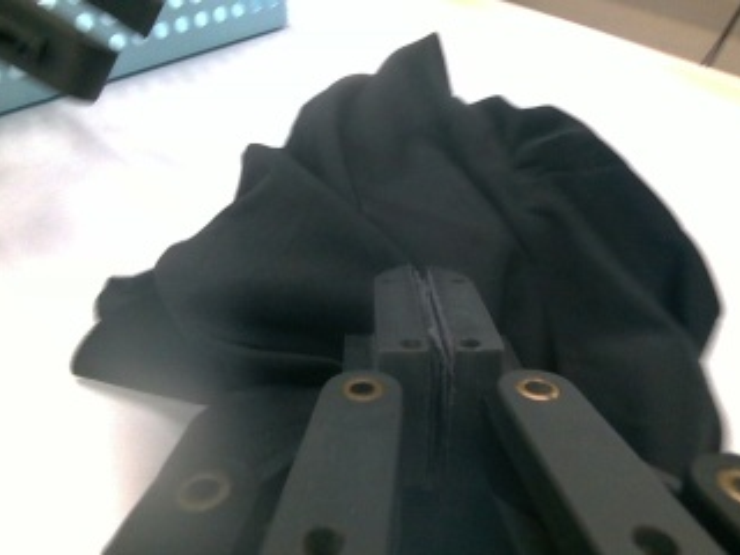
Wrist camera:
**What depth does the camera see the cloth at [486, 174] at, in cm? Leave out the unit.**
19.4

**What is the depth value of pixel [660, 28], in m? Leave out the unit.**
1.232

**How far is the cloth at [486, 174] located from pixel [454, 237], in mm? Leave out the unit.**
35

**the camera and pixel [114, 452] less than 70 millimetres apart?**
no

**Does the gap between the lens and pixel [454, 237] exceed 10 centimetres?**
yes

